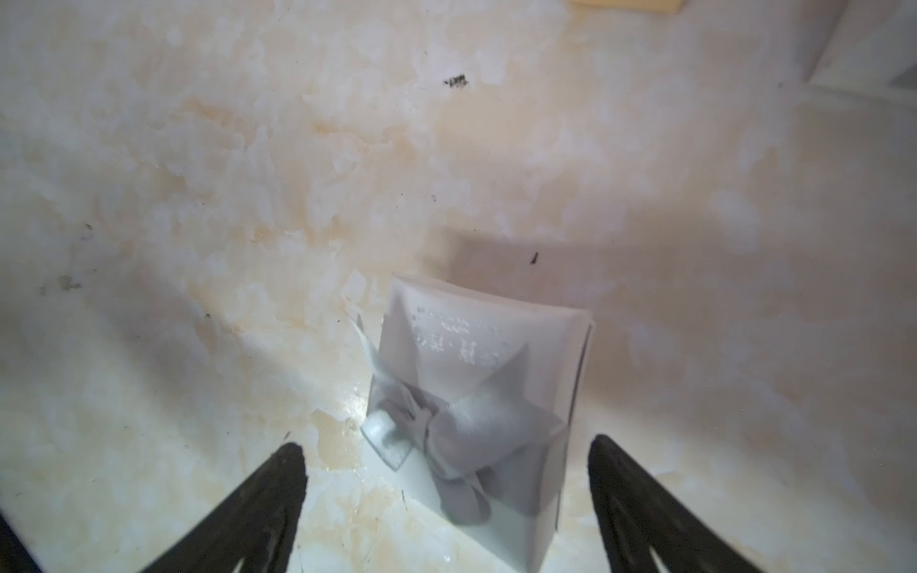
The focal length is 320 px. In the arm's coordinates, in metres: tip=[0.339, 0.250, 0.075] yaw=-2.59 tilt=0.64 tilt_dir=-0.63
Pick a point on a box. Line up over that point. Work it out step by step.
Box: pixel (460, 339)
Spot straight below the gripper: (454, 448)
Gap right in the image: about 0.000 m
Gap up in the image: about 0.032 m
Image right, in the arm's axes = (cos(yaw), sin(yaw)) = (cos(-2.59), sin(-2.59)) = (-0.852, -0.524)
Image up, in the arm's axes = (-sin(yaw), cos(yaw)) = (0.524, -0.852)
Move = gap right * image right + gap up * image up = 0.000 * (-0.852, -0.524) + 0.032 * (0.524, -0.852) = (0.017, -0.027) m
Target = tip + move = (0.339, 0.250) + (0.017, -0.027) = (0.356, 0.223) m
Length of the move = sqrt(0.017^2 + (-0.027)^2) = 0.032 m
Lined up before moving (within 0.02 m)? 0.032 >= 0.02, so no
